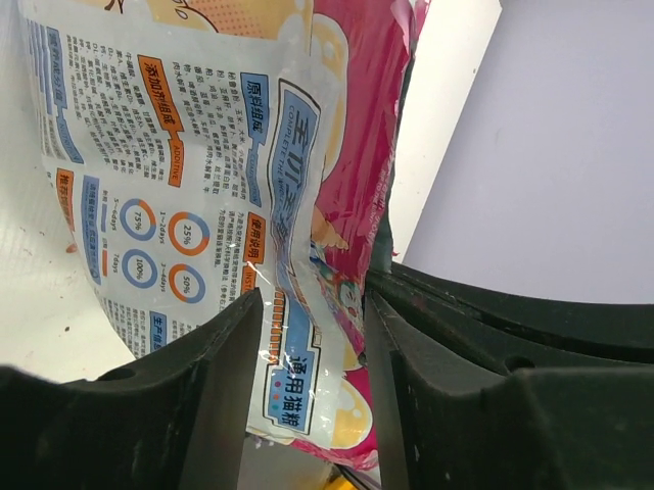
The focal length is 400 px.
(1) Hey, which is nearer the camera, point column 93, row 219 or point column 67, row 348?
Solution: Point column 93, row 219.
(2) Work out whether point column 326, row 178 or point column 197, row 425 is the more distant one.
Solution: Point column 326, row 178.
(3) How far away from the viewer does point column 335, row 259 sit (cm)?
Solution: 15.2 cm.
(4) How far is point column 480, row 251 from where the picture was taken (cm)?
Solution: 78.1 cm.
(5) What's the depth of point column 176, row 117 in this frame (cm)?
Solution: 19.0 cm.
